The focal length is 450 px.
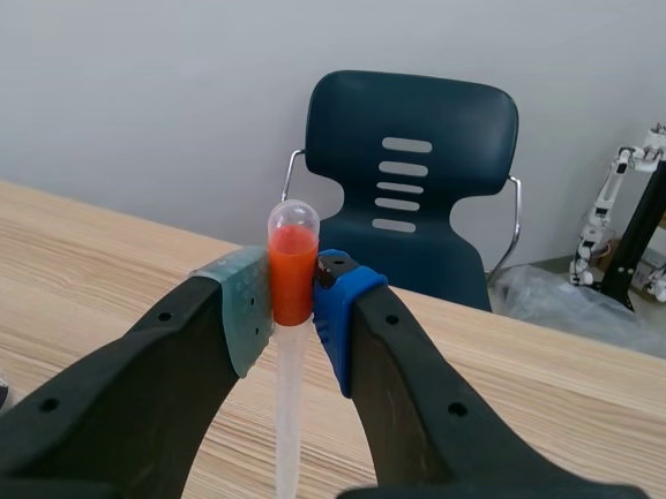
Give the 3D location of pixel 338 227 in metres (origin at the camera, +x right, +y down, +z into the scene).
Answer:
(0.014, -0.054, 1.122)

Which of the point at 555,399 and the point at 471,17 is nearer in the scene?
the point at 555,399

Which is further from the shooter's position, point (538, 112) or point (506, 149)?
point (538, 112)

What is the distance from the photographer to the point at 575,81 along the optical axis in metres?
1.249

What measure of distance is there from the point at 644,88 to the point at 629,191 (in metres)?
0.356

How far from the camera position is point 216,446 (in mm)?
303

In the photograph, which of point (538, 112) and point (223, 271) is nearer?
point (223, 271)

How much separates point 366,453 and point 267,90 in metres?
0.898

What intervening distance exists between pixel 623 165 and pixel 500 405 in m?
1.347

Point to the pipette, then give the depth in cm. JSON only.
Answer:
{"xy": [293, 264], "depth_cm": 11.1}

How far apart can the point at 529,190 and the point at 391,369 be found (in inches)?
60.90

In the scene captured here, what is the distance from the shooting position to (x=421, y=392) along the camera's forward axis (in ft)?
0.213

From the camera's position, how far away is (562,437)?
327 millimetres

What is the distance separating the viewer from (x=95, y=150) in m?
1.012

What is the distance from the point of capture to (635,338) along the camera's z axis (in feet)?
4.495

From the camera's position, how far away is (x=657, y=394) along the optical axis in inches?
14.42

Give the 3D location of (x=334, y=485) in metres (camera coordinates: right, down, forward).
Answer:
(0.001, 0.152, 0.286)

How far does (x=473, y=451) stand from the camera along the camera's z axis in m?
0.055
